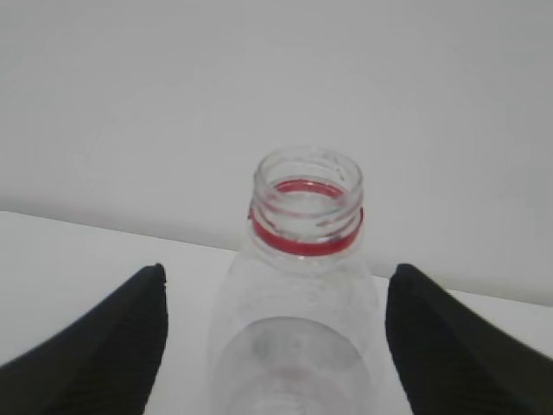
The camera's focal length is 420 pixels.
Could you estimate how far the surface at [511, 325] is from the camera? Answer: 34.5cm
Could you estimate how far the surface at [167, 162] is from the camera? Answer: 39.3cm
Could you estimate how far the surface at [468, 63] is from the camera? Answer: 28.5cm
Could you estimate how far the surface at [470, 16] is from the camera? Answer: 26.9cm
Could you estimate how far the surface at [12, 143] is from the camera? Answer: 42.3cm
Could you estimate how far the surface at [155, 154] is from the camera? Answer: 39.1cm
